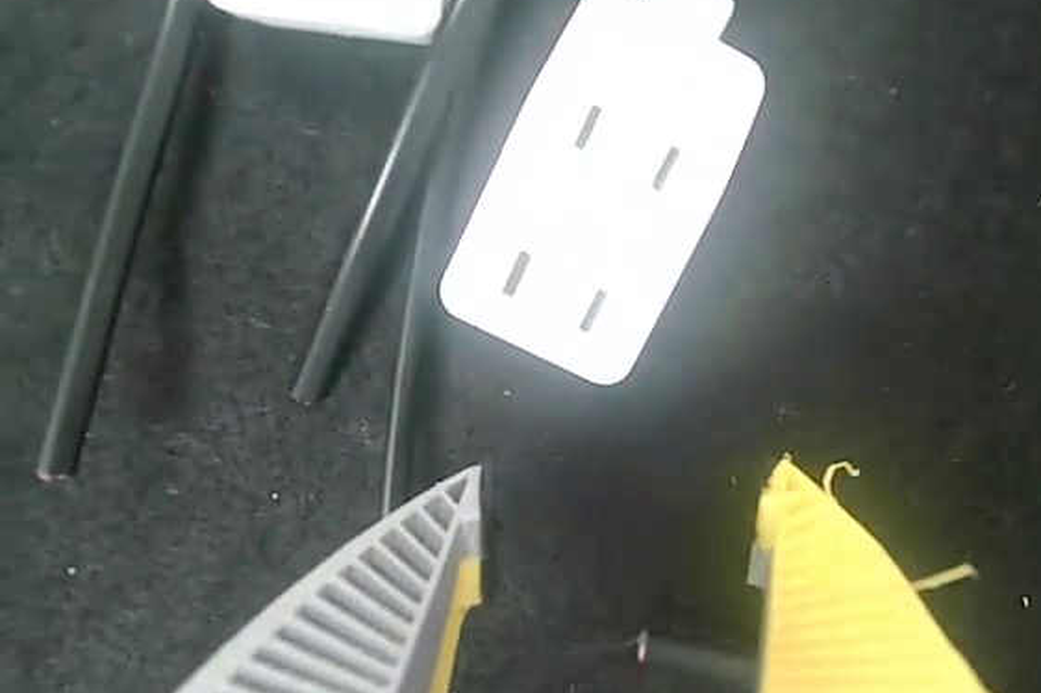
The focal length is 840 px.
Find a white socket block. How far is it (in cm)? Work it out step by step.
Position in the image: (604, 186)
Endpoints: (519, 115), (713, 212)
Size in pixels = sqrt((713 - 519)^2 + (212 - 115)^2) = 217 px
Real size: about 2.9 cm
Depth = focal length * real size / size in pixels = 840 * 2.9 / 217 = 11.2 cm
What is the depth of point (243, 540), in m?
0.147
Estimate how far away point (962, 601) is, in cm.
15.5
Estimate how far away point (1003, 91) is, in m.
0.134
